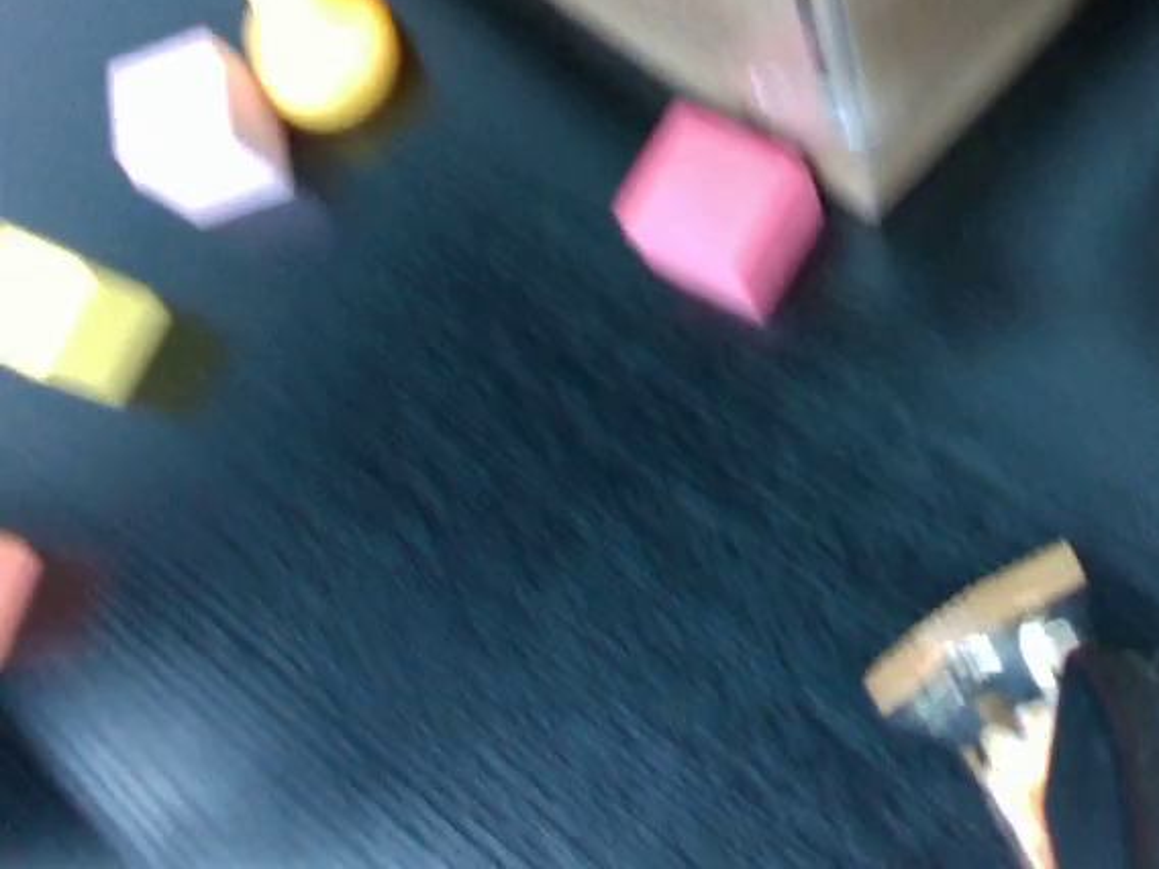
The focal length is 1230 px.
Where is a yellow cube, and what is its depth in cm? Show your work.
Position in the image: (84, 329)
Opposite edges: (34, 380), (90, 262)
Span in the image = √((90 - 34)² + (380 - 262)²) = 131 px
Real span ≈ 3.9 cm
Depth = focal length · real span / span in the image = 1230 · 3.9 / 131 = 36.6 cm
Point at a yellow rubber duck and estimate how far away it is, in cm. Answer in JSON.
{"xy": [319, 27], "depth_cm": 38.6}
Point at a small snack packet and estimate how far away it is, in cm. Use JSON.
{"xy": [972, 676], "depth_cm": 29.9}
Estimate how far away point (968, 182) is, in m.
0.346
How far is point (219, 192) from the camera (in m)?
0.393
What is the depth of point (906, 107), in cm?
30.7
